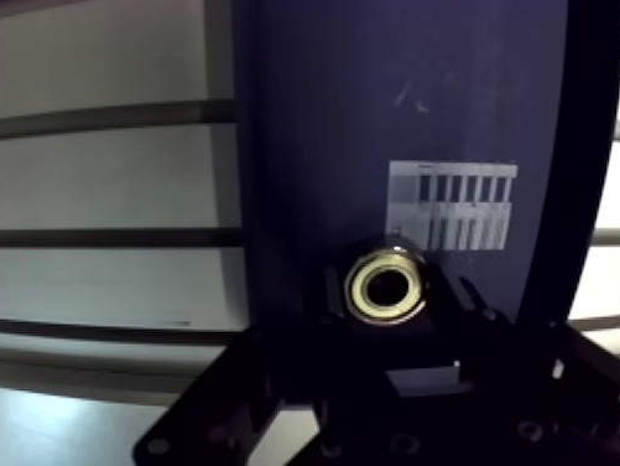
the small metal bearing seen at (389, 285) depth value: 18.4 cm
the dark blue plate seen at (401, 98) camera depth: 15.6 cm
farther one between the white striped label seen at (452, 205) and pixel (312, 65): The white striped label seen at (452, 205)
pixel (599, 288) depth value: 20.0 cm
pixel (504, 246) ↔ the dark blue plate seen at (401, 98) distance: 7.4 cm
